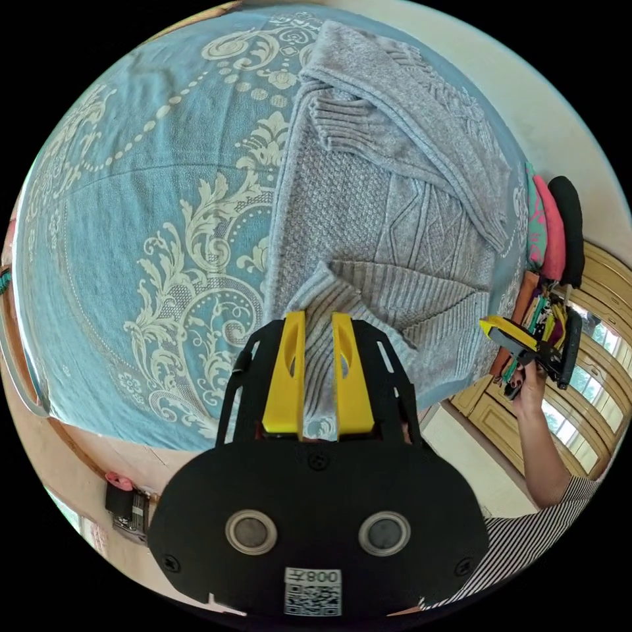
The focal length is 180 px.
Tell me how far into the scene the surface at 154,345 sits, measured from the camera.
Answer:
The surface at 154,345 has a depth from the camera of 215 mm.
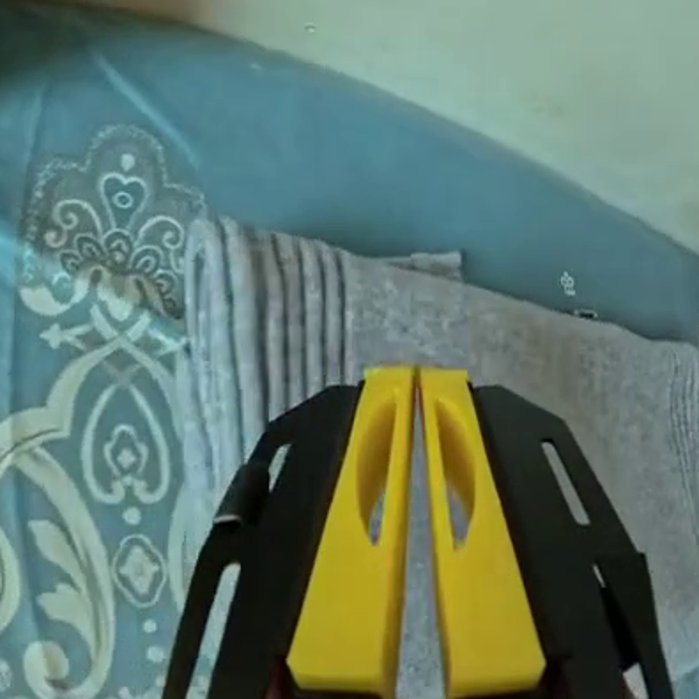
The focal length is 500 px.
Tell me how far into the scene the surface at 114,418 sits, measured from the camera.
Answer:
The surface at 114,418 has a depth from the camera of 287 mm.
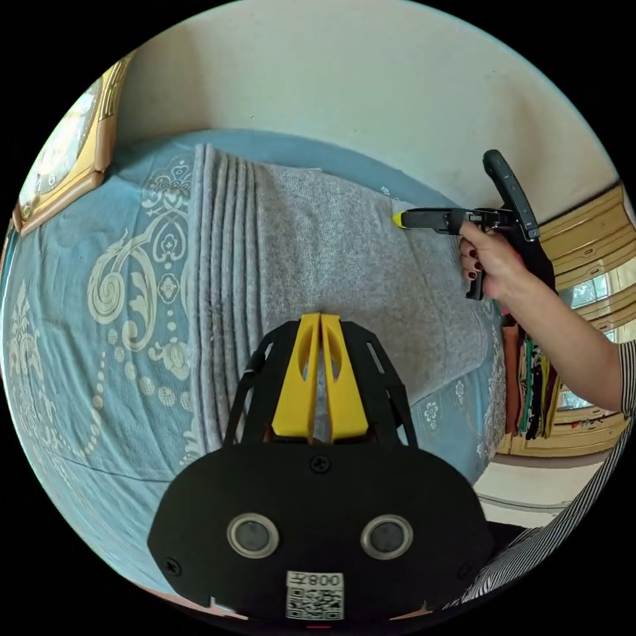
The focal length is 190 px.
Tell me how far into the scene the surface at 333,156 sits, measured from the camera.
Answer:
The surface at 333,156 has a depth from the camera of 361 mm.
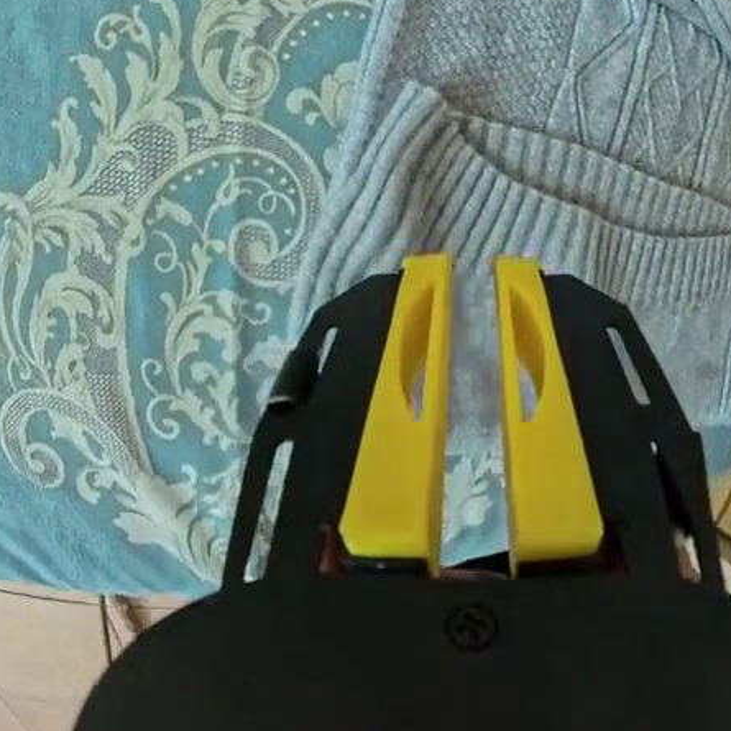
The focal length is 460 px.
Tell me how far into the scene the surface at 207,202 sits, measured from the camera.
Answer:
The surface at 207,202 has a depth from the camera of 279 mm.
